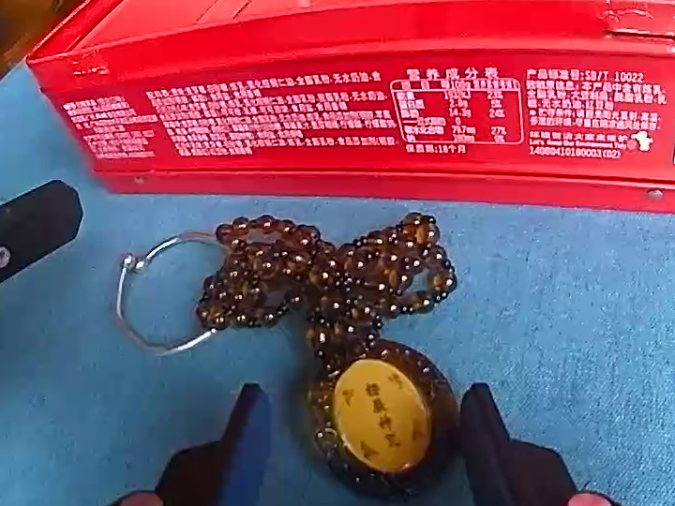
1 centimetre wide hole, the round yellow pendant at pixel <382, 418> pass or not
No
What's the camera depth reading for the red box?
Looks like 12.1 centimetres.
Determine the distance from the red box at pixel <529, 21> to the round yellow pendant at pixel <382, 418>.
9.5 centimetres
depth of the round yellow pendant at pixel <382, 418>
The round yellow pendant at pixel <382, 418> sits about 12.0 centimetres away.
